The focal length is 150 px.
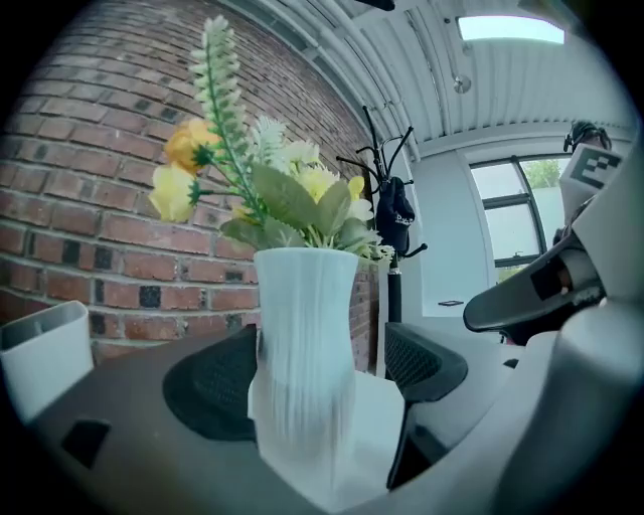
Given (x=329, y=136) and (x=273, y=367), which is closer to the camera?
(x=273, y=367)

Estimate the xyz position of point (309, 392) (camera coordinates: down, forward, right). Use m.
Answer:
(0.076, 0.067, -0.008)

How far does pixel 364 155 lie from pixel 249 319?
1.455 meters

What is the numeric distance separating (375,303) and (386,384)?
0.800 metres

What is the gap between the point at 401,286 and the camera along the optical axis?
31.08 inches

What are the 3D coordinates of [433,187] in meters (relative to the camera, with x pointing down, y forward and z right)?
(-0.987, 1.799, 1.576)

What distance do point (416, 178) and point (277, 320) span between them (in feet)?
8.740

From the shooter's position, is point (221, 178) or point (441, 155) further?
point (441, 155)

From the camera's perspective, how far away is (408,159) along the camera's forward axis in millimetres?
1836

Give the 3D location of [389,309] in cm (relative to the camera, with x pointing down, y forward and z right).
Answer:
(20.2, 53.2, 25.1)

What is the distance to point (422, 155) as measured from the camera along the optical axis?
185.6 centimetres

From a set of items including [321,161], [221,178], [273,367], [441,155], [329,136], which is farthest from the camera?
[441,155]

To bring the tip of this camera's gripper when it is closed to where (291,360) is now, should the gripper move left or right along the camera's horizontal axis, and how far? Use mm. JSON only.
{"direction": "left", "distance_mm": 25}

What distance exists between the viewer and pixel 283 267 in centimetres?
7.5

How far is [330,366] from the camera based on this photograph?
7.5 centimetres

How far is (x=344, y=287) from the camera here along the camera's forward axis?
0.288ft

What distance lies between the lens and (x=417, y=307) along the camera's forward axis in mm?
728

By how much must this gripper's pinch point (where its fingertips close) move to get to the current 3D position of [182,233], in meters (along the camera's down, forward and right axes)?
(-0.100, 0.139, -0.303)

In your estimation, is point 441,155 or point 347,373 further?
point 441,155

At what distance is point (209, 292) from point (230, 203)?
21.9cm

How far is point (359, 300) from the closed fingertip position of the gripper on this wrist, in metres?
0.765

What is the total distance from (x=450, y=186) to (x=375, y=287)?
6.358 feet

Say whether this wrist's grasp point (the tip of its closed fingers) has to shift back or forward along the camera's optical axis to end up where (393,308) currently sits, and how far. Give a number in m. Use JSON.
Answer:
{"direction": "forward", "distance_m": 0.412}

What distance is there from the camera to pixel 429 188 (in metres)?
1.834

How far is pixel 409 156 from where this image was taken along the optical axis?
5.970 ft

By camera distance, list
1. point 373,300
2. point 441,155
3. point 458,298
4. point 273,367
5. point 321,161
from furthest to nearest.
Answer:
point 441,155, point 458,298, point 373,300, point 321,161, point 273,367

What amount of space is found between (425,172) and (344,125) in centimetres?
166.3
